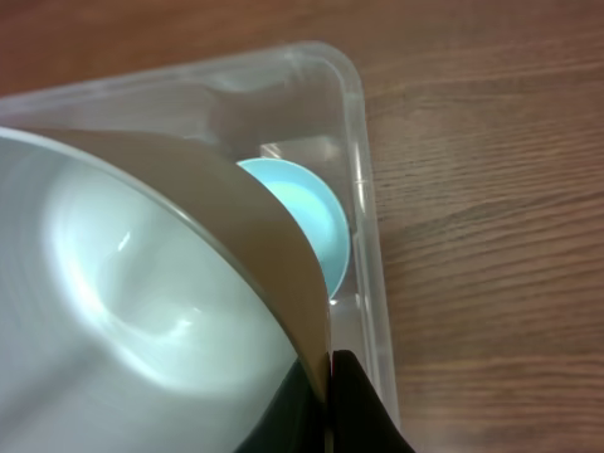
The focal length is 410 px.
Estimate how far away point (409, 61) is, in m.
0.325
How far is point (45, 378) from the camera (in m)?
0.133
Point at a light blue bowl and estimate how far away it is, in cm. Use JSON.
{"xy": [297, 188], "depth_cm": 29.1}
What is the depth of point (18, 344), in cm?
12.8
